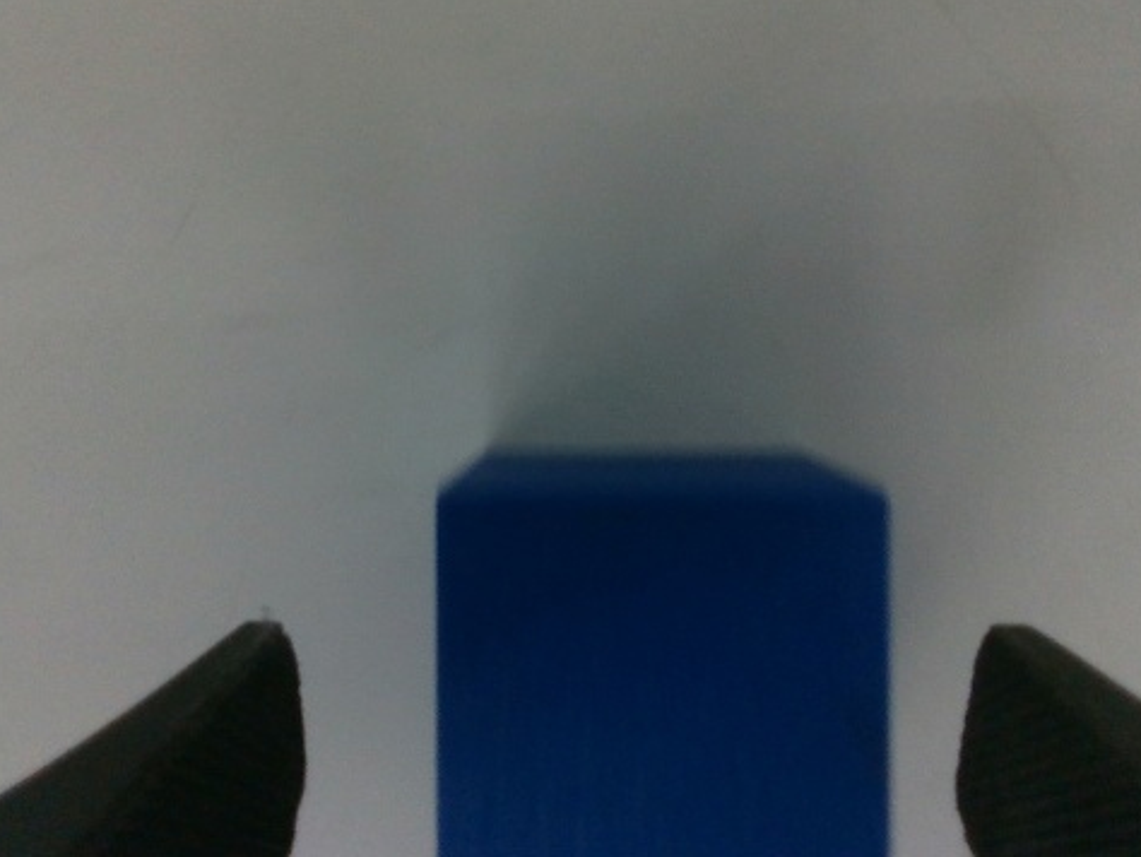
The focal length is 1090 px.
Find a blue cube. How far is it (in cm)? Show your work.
Position in the image: (660, 653)
Endpoints: (436, 654), (889, 654)
Size in the image = 889 - 436 = 453 px
Real size ≈ 4.8 cm
Distance from the camera = focal length * real size / size in the image = 1090 * 4.8 / 453 = 11.5 cm
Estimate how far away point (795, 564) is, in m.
0.114
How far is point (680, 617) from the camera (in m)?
0.113
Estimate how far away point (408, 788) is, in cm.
16.6
